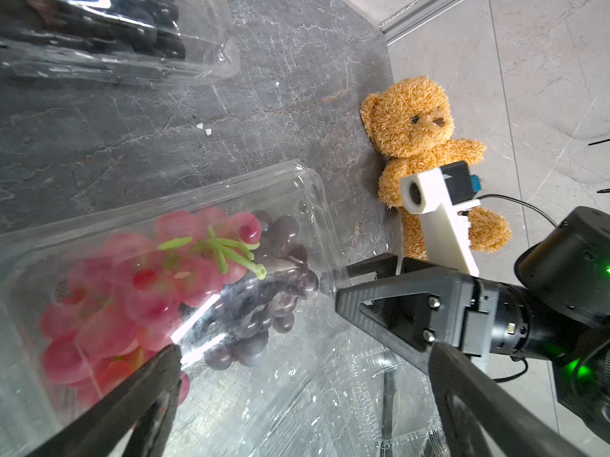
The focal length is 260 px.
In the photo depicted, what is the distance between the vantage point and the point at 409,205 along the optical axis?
0.208 meters

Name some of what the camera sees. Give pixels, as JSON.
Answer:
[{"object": "clear container", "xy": [310, 179]}]

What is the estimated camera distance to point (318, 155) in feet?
1.006

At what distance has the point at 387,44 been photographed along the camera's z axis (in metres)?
0.549

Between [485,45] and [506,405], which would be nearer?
[506,405]

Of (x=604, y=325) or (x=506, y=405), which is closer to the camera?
(x=506, y=405)

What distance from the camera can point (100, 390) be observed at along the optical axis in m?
0.107

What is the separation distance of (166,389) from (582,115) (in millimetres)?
649

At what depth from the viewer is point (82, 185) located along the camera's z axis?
0.142m

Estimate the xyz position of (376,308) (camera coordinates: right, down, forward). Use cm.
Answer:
(4.9, 5.1, 17.6)

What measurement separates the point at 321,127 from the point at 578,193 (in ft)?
1.580

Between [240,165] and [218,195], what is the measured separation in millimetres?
35

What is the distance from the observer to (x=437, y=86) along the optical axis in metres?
0.380

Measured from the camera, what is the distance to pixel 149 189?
166 mm

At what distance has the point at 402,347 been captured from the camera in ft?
0.549

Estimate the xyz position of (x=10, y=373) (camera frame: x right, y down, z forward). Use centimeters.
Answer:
(-13.3, 6.1, 11.9)

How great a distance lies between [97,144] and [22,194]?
0.136 feet

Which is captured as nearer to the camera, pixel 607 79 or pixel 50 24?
pixel 50 24
